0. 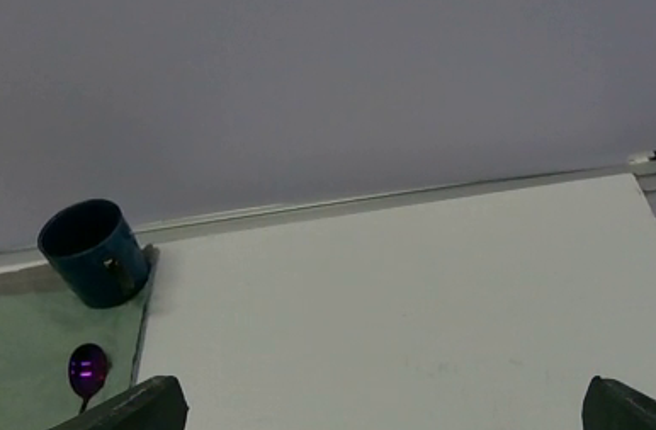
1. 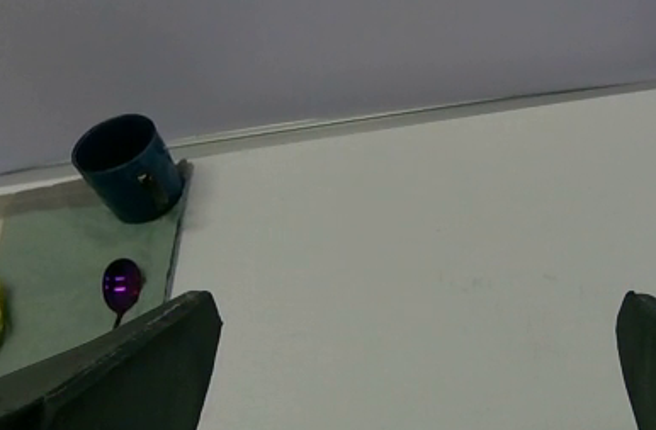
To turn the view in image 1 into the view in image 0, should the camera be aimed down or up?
up

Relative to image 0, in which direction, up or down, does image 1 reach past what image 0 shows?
down

